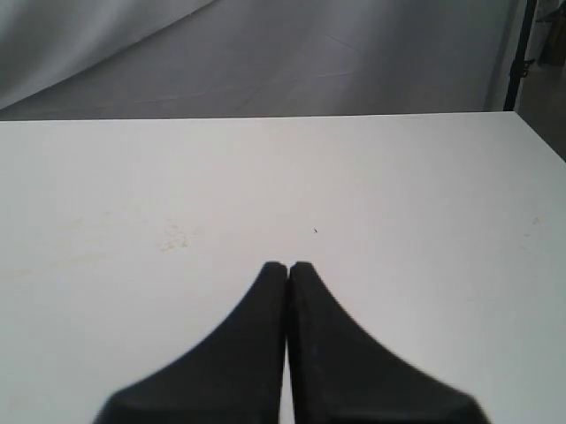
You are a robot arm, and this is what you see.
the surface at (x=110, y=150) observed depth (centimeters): 61.0
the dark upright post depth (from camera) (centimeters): 100.7
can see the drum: 0.
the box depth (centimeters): Not in the image.
